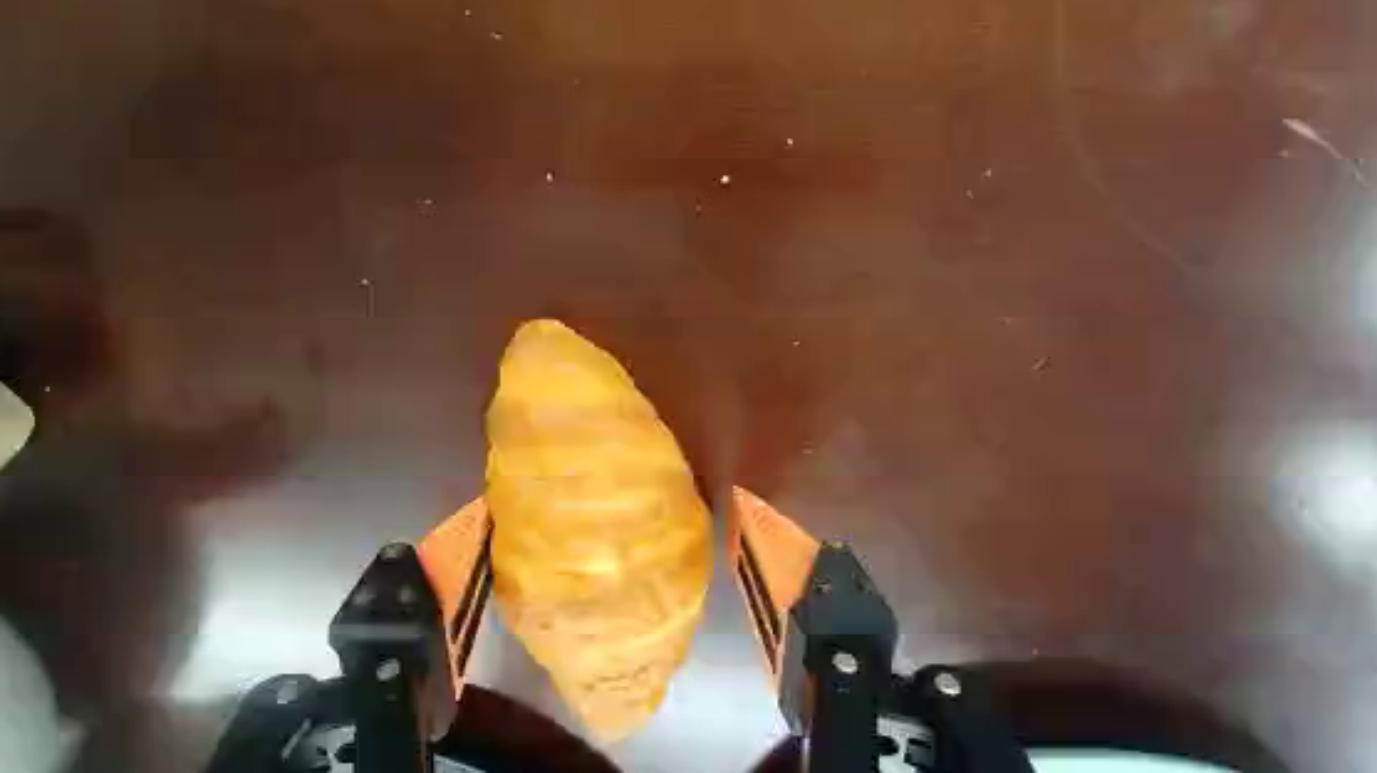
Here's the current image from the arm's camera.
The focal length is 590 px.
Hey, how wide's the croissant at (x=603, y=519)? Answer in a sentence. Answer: The real width of the croissant at (x=603, y=519) is roughly 2.3 in.
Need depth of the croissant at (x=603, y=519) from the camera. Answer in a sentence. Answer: The depth at the croissant at (x=603, y=519) is 5.9 in.
